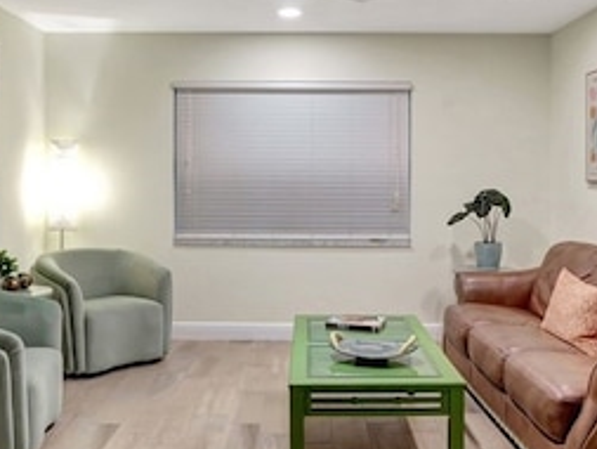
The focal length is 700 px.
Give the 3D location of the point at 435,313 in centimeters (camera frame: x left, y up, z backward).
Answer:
(-111, -70, -568)

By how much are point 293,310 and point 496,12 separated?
9.04 ft

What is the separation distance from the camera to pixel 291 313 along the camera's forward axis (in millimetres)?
5694

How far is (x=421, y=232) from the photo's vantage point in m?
5.63

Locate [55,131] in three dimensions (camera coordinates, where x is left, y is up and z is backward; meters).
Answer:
(1.98, 0.77, -5.65)

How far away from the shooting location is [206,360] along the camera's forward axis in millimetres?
5108

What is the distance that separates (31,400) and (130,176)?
264cm

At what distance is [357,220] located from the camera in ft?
18.5

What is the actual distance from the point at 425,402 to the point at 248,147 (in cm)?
304

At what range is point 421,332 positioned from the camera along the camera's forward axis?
3.84 metres

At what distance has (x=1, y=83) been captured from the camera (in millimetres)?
4762

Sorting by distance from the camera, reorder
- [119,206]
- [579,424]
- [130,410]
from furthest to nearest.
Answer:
[119,206], [130,410], [579,424]

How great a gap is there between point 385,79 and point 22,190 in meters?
2.93

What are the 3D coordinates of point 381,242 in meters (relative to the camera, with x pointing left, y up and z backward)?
(-0.67, -0.13, -5.63)

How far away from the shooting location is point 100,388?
14.7 feet

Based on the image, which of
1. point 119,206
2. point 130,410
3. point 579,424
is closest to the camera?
point 579,424

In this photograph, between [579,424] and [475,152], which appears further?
[475,152]

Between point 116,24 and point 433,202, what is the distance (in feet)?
9.31

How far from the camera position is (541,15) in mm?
4887

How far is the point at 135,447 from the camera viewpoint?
3.52 meters

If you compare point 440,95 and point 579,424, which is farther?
point 440,95

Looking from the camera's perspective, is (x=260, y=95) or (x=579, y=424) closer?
(x=579, y=424)

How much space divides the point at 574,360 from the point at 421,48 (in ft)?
9.93
